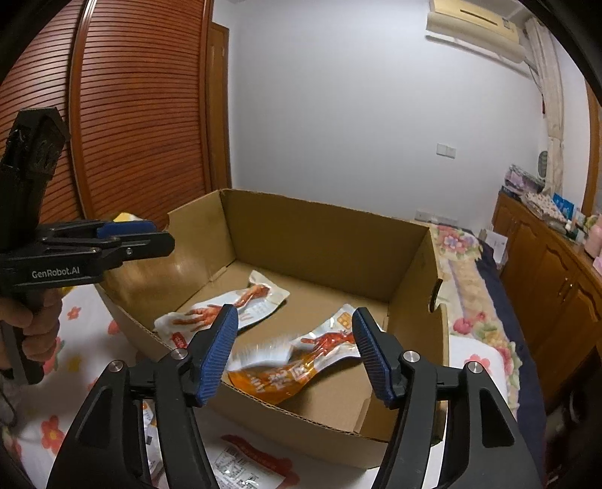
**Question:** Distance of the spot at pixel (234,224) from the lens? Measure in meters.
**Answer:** Close to 0.355 meters.

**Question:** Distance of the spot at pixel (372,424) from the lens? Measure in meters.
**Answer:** Close to 0.136 meters.

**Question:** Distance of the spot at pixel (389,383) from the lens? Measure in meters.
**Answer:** Close to 0.065 meters.

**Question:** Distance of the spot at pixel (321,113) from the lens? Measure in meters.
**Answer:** Close to 1.658 meters.

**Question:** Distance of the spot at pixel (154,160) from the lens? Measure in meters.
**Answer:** Close to 0.792 meters.

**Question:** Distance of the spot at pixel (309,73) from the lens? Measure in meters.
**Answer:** Close to 1.502 meters.

